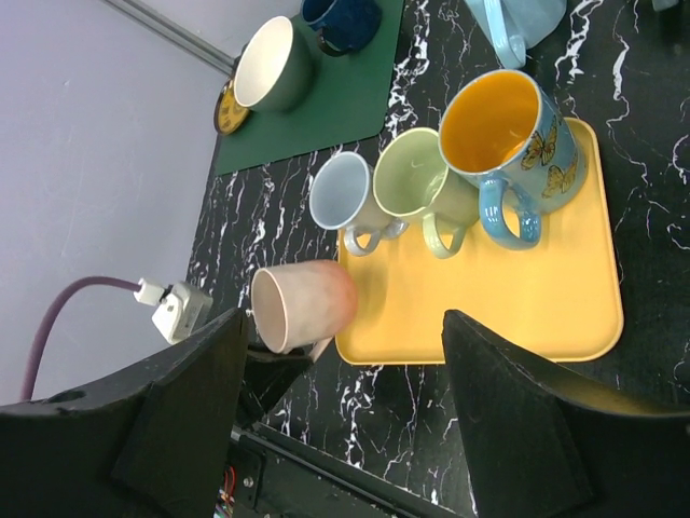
How far is the yellow tray at <550, 297> laterally from where the fingertips are? Reply in plain English. -> The sideways correction needed to align the end effector with the yellow tray at <550, 297> is 17.8 cm right.
If the hand keeps moving straight where it points, how far until the fingertips are level with the pale green mug at <415, 188>? Reply in plain English. -> Along where the gripper points, the separation between its tips and the pale green mug at <415, 188> is 27.9 cm.
teleop check: sideways distance from claw to the pale green mug at <415, 188>? Reply in plain English. -> For the fingers to line up with the pale green mug at <415, 188>, the hand should shift 7.5 cm right.
How far ahead, along the approach direction, is the yellow tray at <550, 297> from the gripper fingers? Reply in plain English. -> The gripper's remaining advance to be level with the yellow tray at <550, 297> is 13.3 cm.
What distance along the pointing axis separates the jaws from the light blue mug at <507, 139>? Reply in plain English. -> Along where the gripper points, the separation between its tips and the light blue mug at <507, 139> is 25.8 cm.
Which way is the light blue mug at <507, 139> from the fingertips, left or right, and how far? Reply in plain English. -> The left-right offset of the light blue mug at <507, 139> with respect to the end effector is 14.9 cm right.
